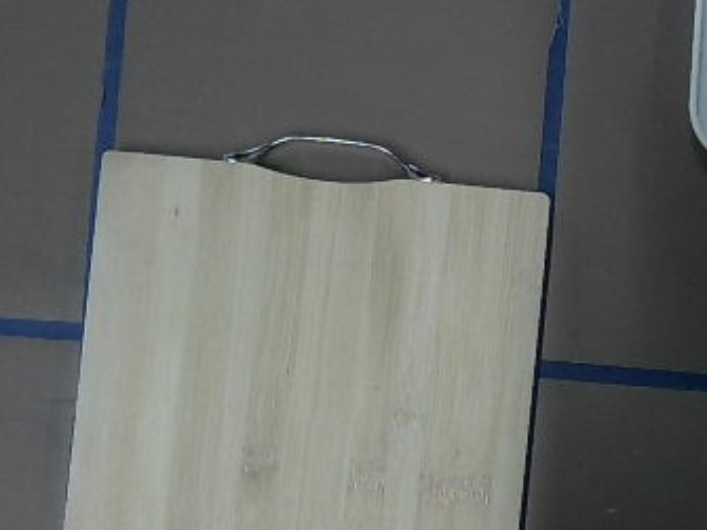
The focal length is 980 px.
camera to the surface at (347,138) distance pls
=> The surface at (347,138) sits about 54.2 centimetres away.
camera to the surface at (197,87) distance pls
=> The surface at (197,87) sits about 55.4 centimetres away.
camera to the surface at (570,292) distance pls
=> The surface at (570,292) sits about 52.3 centimetres away.
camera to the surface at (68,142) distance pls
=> The surface at (68,142) sits about 56.3 centimetres away.
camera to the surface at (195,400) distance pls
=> The surface at (195,400) sits about 53.5 centimetres away.
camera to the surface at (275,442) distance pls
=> The surface at (275,442) sits about 52.8 centimetres away.
